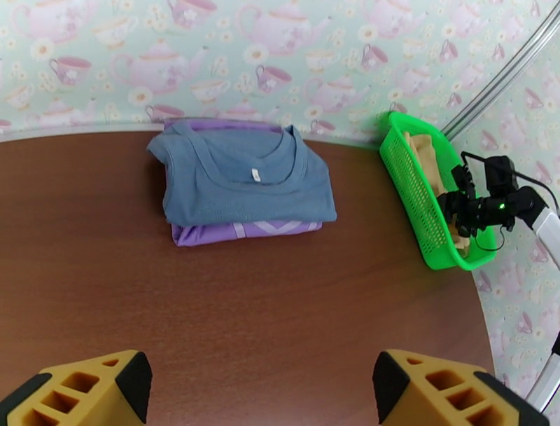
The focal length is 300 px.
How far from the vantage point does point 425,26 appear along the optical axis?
0.37 metres

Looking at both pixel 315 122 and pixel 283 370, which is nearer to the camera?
pixel 283 370

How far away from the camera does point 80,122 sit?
0.38 meters

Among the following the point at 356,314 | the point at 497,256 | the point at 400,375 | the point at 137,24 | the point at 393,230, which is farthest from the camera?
the point at 497,256

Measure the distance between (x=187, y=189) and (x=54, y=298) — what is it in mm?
210

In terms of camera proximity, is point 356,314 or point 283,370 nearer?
point 283,370

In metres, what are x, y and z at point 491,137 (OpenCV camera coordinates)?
(0.591, -0.219, 0.569)

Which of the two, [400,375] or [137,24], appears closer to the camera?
[400,375]

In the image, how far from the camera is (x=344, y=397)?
0.34 m

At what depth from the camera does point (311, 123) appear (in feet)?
1.84

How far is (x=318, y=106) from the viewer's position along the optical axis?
20.59 inches

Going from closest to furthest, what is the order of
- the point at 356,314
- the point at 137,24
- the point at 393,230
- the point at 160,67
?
1. the point at 137,24
2. the point at 160,67
3. the point at 356,314
4. the point at 393,230

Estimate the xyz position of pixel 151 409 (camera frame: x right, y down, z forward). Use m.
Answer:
(-0.126, 0.204, 0.250)

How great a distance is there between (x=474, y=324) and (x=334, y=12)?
2.262 feet

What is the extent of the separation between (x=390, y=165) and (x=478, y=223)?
0.23 metres

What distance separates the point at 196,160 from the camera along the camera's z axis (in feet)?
1.14

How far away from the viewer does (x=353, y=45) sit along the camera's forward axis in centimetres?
39.9

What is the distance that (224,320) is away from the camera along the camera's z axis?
0.33 m

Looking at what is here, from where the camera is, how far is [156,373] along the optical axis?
0.27 meters

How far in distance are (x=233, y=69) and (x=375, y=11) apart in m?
0.25

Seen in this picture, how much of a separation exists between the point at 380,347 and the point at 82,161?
1.697 ft

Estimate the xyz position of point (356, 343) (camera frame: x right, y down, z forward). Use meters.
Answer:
(0.129, 0.176, 0.385)

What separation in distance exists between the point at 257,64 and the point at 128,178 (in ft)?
0.83
